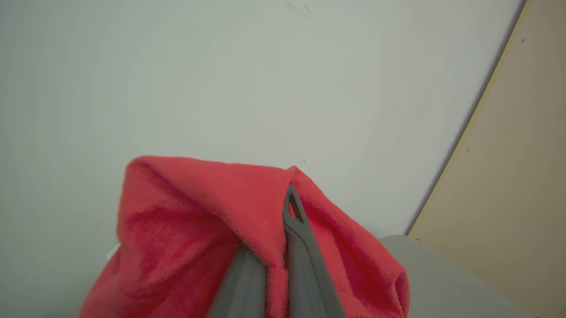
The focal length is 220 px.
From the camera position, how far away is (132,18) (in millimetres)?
287
